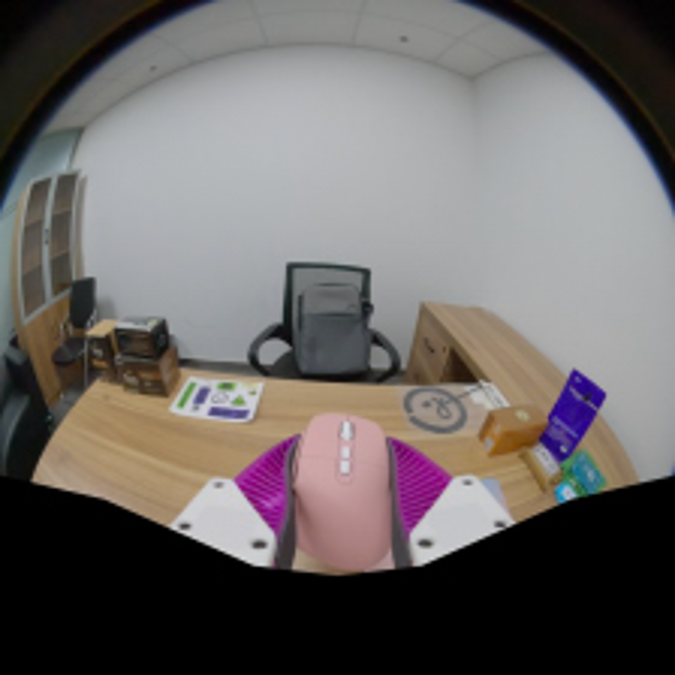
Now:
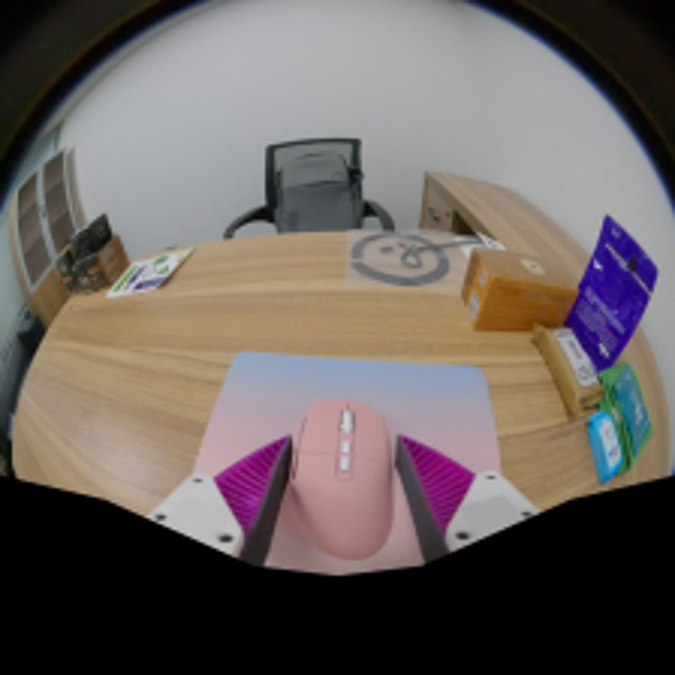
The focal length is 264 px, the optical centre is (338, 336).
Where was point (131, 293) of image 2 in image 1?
[205, 418]
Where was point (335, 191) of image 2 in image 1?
[350, 323]
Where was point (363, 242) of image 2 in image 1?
[409, 396]
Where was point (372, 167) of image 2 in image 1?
[369, 290]
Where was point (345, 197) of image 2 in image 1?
[357, 329]
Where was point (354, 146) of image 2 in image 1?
[365, 275]
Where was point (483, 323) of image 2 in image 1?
[493, 453]
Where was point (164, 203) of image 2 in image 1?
[167, 287]
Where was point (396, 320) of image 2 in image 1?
[447, 458]
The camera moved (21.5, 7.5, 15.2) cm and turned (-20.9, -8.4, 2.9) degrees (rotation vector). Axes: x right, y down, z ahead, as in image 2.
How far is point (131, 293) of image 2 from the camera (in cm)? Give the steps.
Match in image 1: (205, 418)
Lens distortion: too large to triangulate
Estimated depth ≈ 38.6 cm
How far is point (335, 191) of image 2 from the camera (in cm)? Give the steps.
Match in image 1: (350, 323)
Lens distortion: too large to triangulate
Estimated depth ≈ 89.6 cm
